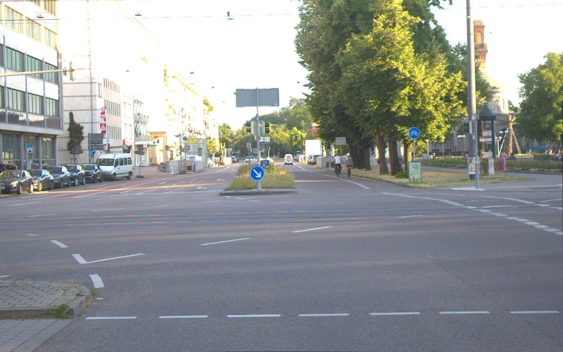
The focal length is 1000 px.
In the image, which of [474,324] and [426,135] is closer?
[474,324]

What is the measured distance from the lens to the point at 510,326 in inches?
370

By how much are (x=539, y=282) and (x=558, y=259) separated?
2493 millimetres

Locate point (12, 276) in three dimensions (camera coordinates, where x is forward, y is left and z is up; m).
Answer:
(13.76, 3.65, -1.41)

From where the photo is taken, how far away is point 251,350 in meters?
8.33

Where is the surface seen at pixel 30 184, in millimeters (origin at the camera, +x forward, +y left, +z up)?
(61098, 15155, -701)

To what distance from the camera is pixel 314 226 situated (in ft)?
70.3

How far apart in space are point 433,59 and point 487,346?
54.1 meters

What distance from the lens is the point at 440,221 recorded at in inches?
858

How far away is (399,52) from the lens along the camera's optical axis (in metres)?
58.3

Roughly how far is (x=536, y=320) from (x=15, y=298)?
539cm

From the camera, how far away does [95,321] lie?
9762 mm

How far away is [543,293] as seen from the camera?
37.8 ft

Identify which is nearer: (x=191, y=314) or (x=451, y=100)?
(x=191, y=314)

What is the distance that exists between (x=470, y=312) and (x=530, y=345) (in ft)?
5.84

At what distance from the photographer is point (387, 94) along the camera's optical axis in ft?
196

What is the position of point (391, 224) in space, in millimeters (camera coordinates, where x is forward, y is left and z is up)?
(21311, -2373, -1089)

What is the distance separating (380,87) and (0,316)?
51.6 m

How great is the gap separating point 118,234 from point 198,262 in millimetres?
5406

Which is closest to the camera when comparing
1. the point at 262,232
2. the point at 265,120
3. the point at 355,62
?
the point at 262,232

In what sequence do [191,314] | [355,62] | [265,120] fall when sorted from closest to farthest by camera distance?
1. [191,314]
2. [265,120]
3. [355,62]

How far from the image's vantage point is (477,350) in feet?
27.3

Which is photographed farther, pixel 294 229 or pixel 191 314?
pixel 294 229
